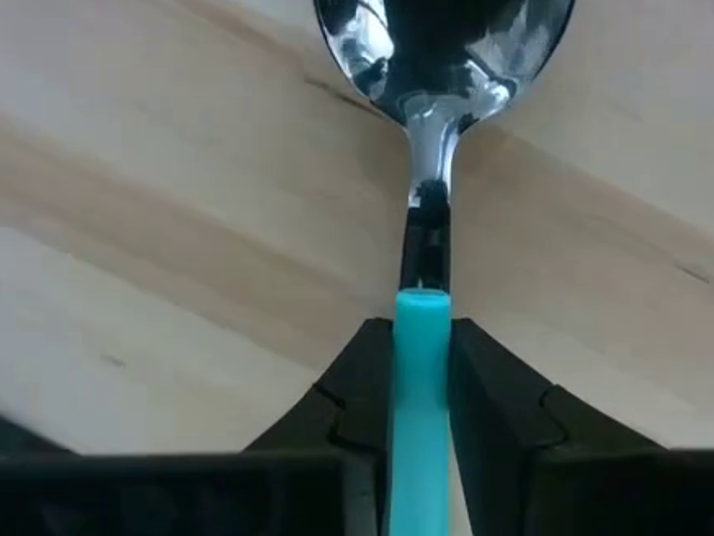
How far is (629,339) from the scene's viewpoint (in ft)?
0.35

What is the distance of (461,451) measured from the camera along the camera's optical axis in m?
0.09

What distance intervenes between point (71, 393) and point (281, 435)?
0.396ft

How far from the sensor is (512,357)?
86 mm

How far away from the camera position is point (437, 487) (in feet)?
0.32

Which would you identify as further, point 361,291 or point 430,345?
point 361,291

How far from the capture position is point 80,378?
0.15 meters

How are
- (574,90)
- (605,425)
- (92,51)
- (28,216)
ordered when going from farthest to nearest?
(28,216), (92,51), (574,90), (605,425)

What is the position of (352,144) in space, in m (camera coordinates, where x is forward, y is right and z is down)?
(0.104, -0.001, -0.024)

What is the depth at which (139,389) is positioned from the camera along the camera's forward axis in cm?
14.9

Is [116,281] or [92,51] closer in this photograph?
[92,51]

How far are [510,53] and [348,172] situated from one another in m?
0.04

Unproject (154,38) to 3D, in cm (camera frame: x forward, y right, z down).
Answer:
(10.5, -4.0, -4.5)

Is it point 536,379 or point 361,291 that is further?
point 361,291

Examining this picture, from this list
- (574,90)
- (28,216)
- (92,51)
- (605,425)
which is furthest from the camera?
(28,216)

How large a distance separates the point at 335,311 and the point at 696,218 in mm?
75

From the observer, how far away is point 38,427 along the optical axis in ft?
0.55

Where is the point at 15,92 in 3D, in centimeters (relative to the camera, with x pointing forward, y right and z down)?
(11.9, -7.5, -3.9)

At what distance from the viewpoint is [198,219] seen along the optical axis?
0.397 ft

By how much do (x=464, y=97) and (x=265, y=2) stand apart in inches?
1.66

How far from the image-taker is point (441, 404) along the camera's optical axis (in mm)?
96

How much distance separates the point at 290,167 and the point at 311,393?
53mm

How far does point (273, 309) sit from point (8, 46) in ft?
0.26
